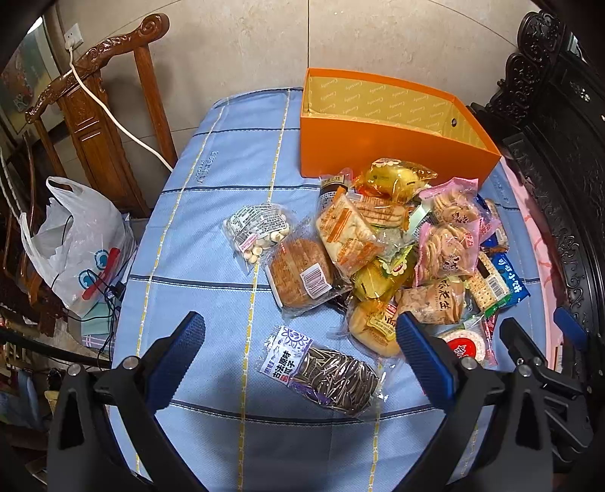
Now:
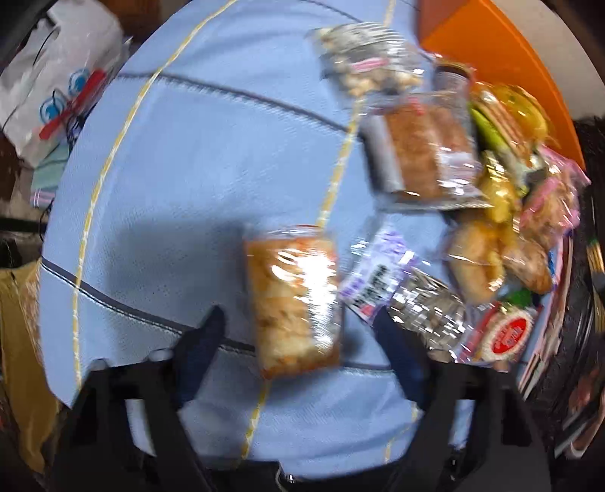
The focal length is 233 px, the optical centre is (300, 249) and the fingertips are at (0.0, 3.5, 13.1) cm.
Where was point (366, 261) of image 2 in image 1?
[273, 350]
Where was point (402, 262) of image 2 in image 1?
[300, 345]
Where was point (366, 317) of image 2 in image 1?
[286, 382]
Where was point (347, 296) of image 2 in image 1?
[267, 372]
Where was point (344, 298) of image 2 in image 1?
[266, 374]
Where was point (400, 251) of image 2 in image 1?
[296, 339]
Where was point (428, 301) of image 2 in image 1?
[325, 365]
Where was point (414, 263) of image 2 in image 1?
[309, 344]
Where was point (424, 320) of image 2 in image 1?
[325, 377]
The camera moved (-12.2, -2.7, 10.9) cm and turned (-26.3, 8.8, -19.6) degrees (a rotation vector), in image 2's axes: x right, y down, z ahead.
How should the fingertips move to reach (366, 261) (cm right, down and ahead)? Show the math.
Match in image 1: (273, 350)
Lens distortion: small
With the camera's turn undone = (273, 350) rotated by (26.3, -8.8, 19.6) degrees = (226, 220)
Disparity in x = 226 - 366 = -140 px
Pixels from centre = 226 - 300 = -74 px
Depth = (focal length * move right - pixels from centre * move ahead) / disparity = (233 * (-12.2) - (-74) * 10.9) / (-140) = (-2842.6 - (-806.6)) / (-140) = -2036 / (-140) = 14.5 cm
Right of the camera = (x - centre x) * depth / focal length = (366 - 300) * 14.5 / 233 = 4.1 cm
Down from the camera = (y - centre y) * depth / focal length = (261 - 249) * 14.5 / 233 = 0.7 cm
Offset = (right, down, depth) - fingertips = (4.1, 0.7, 14.5) - (0.0, 3.5, 13.1) = (4.1, -2.8, 1.4) cm
Between the fingers? no
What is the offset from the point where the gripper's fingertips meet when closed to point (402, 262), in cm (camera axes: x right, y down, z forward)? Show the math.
Match in image 1: (300, 345)
Lens distortion: too large to triangulate
Depth: about 14.1 cm
Right of the camera: about 6.6 cm
Down from the camera: about 0.8 cm
Offset = (right, down, depth) - fingertips = (6.6, 0.8, 14.1) - (0.0, 3.5, 13.1) = (6.6, -2.7, 1.0) cm
Between the fingers? no
